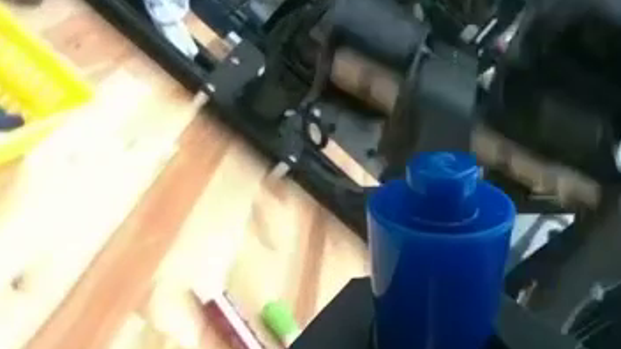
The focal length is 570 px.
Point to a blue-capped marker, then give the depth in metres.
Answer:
(438, 281), 0.070 metres

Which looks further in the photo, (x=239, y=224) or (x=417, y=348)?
(x=239, y=224)

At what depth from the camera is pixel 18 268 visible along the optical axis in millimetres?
313

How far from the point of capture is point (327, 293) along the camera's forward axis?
51.5 centimetres

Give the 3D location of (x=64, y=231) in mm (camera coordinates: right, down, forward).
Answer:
(-145, 35, 353)

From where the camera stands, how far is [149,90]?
0.54 meters

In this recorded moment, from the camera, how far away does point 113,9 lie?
578 mm

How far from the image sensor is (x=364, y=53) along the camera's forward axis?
0.20 meters

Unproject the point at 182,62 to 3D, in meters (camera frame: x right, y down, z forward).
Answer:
(-0.126, -0.111, 0.593)

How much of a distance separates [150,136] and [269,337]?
19.7 cm

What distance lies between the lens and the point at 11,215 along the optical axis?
0.34 metres

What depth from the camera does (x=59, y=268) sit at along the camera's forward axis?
331 millimetres

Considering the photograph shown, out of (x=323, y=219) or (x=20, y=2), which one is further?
(x=323, y=219)

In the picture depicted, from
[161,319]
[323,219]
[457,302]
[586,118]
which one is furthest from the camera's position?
[323,219]

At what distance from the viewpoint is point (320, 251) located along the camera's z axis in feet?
1.85

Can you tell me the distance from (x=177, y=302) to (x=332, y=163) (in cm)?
34.7

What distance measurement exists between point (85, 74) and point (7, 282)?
0.752 feet

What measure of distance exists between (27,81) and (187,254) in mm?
150
